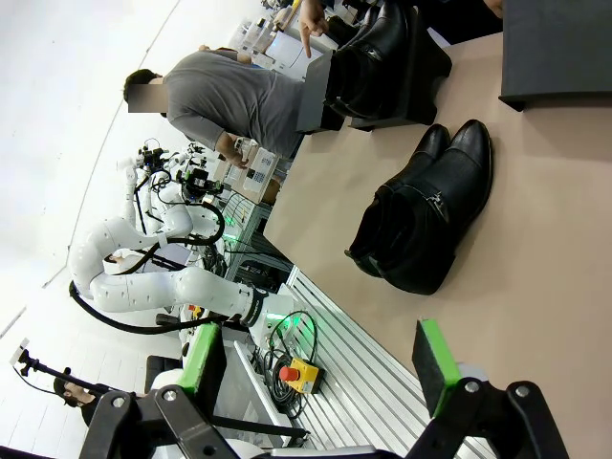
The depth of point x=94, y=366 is 7.5ft.
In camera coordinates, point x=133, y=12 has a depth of 8.5ft.
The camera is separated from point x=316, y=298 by 3.3ft.
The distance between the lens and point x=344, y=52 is 2.0ft.
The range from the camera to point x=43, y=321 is 7.8ft.
